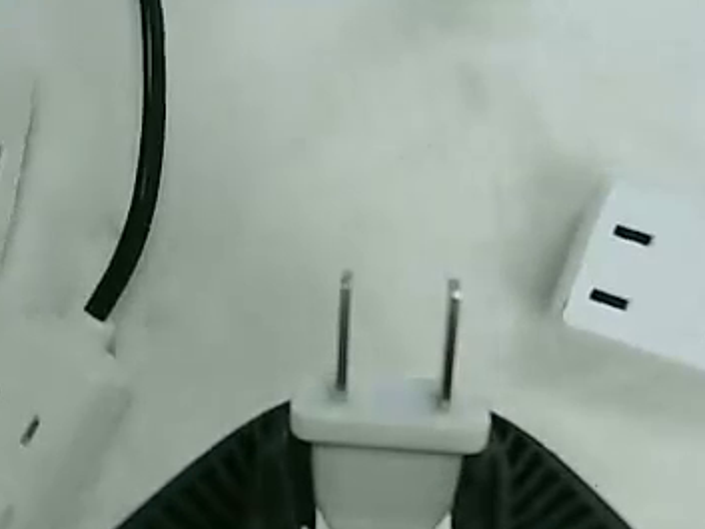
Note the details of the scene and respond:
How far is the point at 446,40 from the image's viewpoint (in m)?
0.190

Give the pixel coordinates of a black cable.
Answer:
(152,88)

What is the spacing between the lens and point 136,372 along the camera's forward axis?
21.2 centimetres

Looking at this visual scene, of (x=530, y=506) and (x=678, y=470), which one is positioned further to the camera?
(x=678, y=470)

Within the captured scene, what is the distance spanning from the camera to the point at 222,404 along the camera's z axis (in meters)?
0.205

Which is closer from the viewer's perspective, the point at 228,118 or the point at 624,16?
the point at 624,16

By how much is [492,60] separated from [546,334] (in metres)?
0.057

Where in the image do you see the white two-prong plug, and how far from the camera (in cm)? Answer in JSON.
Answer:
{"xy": [380, 484], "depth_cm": 12.1}

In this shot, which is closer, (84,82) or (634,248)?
(634,248)

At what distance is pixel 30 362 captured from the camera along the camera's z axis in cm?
20.5

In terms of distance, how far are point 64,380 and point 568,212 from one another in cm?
11.5

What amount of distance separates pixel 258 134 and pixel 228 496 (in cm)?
11.0

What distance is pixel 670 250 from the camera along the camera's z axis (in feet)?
0.496

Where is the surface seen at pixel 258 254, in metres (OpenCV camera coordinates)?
(-0.021, -0.002, 0.203)

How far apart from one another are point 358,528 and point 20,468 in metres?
0.106

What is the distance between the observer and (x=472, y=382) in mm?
185

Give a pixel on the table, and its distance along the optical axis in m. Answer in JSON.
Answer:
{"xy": [362, 88], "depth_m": 0.195}

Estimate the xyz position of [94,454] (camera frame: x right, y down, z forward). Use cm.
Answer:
(-5.9, 4.4, 21.0)

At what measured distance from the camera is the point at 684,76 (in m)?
0.174

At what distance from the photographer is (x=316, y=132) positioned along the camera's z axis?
199mm
